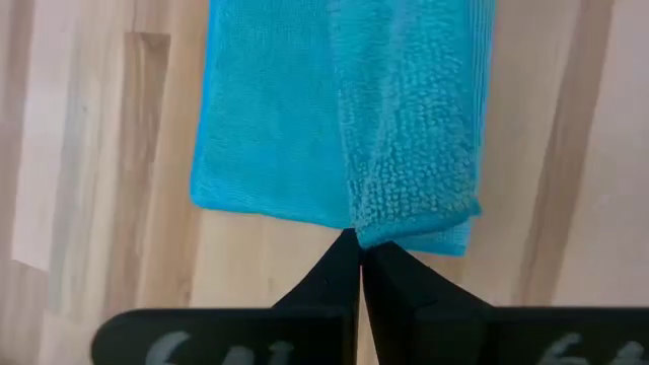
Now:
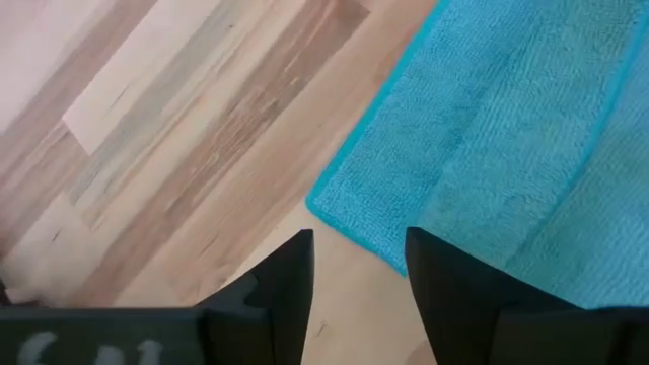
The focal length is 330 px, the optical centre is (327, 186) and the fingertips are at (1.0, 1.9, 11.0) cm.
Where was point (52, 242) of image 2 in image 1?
[60, 348]
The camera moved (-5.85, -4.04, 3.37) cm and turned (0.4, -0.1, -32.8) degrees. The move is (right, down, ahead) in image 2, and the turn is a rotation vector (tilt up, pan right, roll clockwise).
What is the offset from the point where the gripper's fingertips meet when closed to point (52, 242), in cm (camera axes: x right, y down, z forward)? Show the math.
Same point in image 1: (60, 348)
Lens distortion: small
Without the rotation = (60, 348) rotated by (-0.4, 0.1, 32.8) degrees = (15, 180)
Disparity in y = 180 − 242 = -62 px
Pixels from centre = 180 − 186 = -6 px
Depth = (focal length × move down − pixels from centre × move ahead) ÷ disparity = (330 × (-4.04) − (-6) × 3.37) ÷ (-62) = (-1333.2 − (-20.22)) ÷ (-62) = -1312.98 ÷ (-62) = 21.2 cm
Right of the camera ≈ -18.0 cm
Down from the camera ≈ 3.7 cm
From the fingertips = (right, down, depth) − fingertips = (-18.0, 3.7, 21.2) − (1.0, 1.9, 11.0) = (-19.0, 1.8, 10.2) cm
Between the fingers? no
